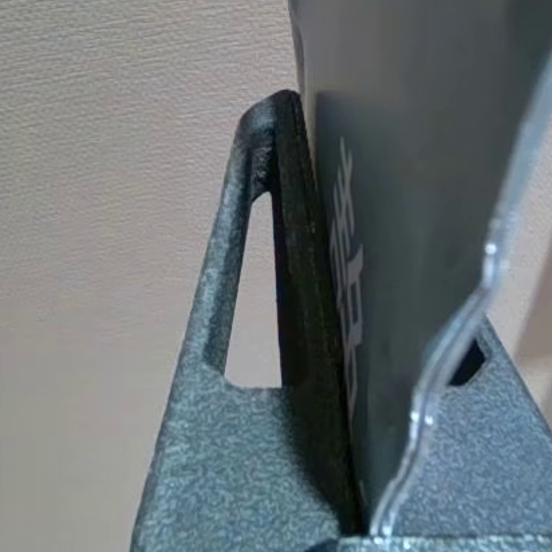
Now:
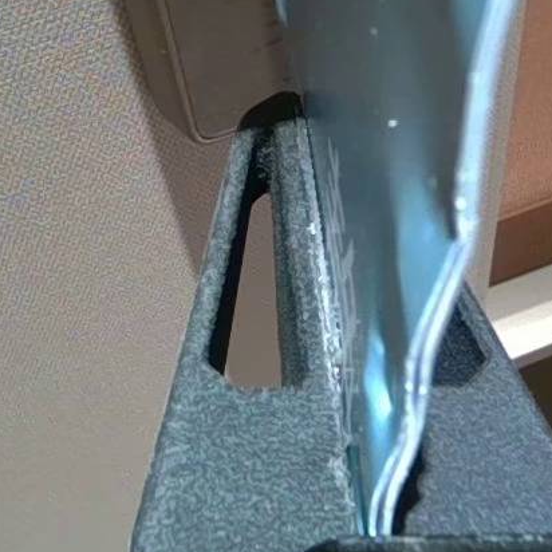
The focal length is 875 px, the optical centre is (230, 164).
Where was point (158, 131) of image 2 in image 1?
out of view
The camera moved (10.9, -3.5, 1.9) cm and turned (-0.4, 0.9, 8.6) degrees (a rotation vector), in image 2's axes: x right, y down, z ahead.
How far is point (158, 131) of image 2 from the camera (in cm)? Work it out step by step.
In image 1: out of view, so can't triangulate
Depth by eye ≈ 20.4 cm
